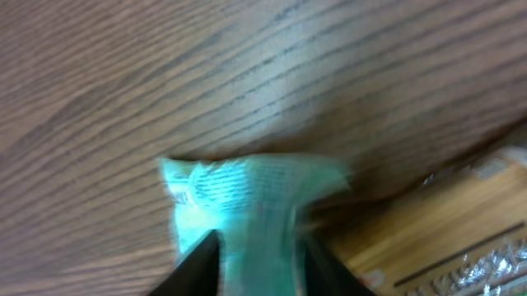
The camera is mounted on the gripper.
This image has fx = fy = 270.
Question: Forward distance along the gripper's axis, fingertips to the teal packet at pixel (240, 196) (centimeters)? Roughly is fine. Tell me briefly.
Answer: Roughly 6 cm ahead of the tips.

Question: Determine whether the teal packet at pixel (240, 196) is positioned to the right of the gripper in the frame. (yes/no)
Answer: No.

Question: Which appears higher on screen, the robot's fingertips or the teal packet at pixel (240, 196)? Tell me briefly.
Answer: In the picture, the teal packet at pixel (240, 196) appears higher than the robot's fingertips.

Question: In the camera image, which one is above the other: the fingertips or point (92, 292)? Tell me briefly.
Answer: In the camera image, the fingertips are above point (92, 292).

